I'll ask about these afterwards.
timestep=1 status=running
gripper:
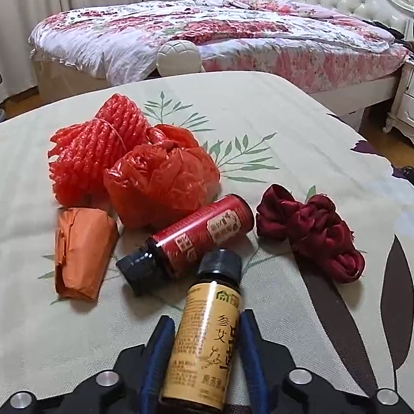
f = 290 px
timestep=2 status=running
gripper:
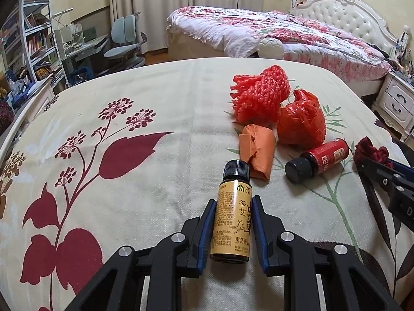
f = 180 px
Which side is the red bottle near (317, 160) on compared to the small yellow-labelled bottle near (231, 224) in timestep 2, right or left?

right

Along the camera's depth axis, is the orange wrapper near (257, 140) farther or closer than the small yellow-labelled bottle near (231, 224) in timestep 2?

farther

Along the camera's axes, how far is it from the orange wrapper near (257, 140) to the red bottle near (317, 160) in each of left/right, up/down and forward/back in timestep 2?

1.9 in right, 0.7 in down, 0.7 in back

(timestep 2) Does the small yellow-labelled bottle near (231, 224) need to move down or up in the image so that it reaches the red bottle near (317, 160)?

up

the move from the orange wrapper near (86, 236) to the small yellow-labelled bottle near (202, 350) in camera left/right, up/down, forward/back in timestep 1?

2.4 in right, 1.7 in down, 1.7 in back

